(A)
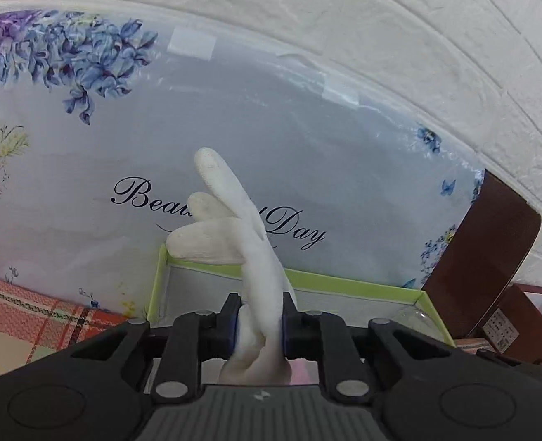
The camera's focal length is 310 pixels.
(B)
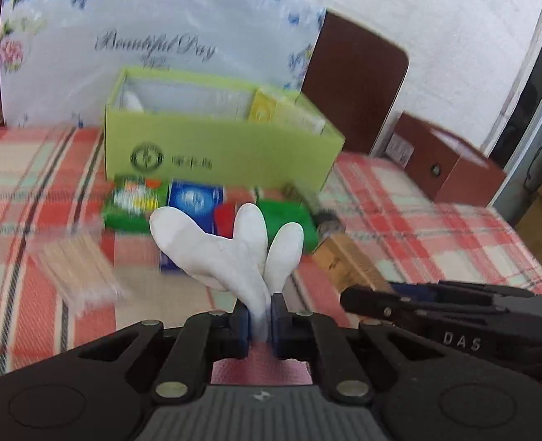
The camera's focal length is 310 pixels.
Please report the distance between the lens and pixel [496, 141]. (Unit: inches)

30.3in

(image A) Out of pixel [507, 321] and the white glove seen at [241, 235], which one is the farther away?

pixel [507, 321]

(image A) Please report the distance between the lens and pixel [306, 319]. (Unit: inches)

4.2in

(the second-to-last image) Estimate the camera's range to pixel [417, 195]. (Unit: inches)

10.0in

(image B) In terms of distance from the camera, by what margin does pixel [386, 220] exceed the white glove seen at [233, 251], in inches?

11.4in

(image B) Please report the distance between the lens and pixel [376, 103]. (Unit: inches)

21.5in

